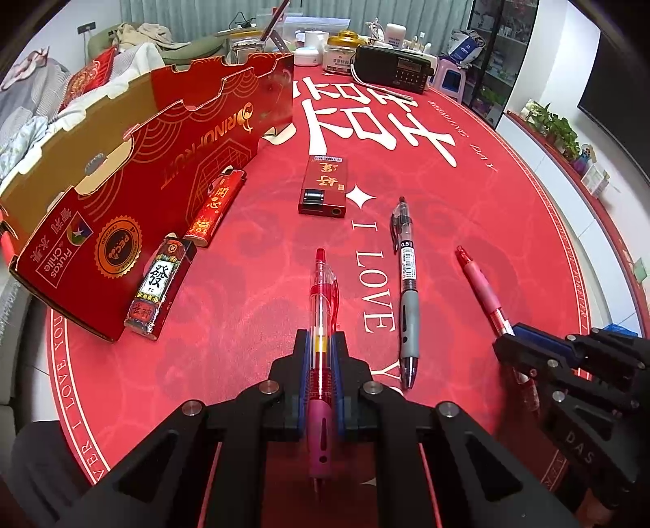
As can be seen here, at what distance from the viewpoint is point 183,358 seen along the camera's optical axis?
11.8cm

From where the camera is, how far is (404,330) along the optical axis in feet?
0.418

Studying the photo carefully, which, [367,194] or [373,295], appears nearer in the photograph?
[373,295]

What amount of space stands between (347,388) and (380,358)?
0.175 ft

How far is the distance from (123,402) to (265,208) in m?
0.164

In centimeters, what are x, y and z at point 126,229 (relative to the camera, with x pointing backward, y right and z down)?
(-10.4, -10.3, -2.6)

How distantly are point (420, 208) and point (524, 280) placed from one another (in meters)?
0.115

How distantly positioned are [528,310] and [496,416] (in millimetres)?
93

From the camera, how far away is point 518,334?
12.3 cm

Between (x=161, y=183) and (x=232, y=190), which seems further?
(x=232, y=190)

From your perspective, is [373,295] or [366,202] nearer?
[373,295]

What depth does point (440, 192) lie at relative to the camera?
206 mm

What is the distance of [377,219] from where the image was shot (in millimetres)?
179

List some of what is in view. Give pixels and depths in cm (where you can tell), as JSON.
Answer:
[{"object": "open red cardboard tray", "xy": [163, 163], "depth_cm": 11.1}, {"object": "grey grip", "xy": [407, 293], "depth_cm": 13.9}, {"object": "flat red box", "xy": [325, 189], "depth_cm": 17.6}, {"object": "black radio", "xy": [392, 69], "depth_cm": 35.8}, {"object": "clear red pen", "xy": [323, 293]}]

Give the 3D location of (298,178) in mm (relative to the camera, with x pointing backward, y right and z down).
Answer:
(-197, -17, -82)

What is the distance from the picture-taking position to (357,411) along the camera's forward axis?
71 millimetres

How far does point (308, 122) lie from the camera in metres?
0.259

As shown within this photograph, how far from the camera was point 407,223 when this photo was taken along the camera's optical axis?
0.546ft
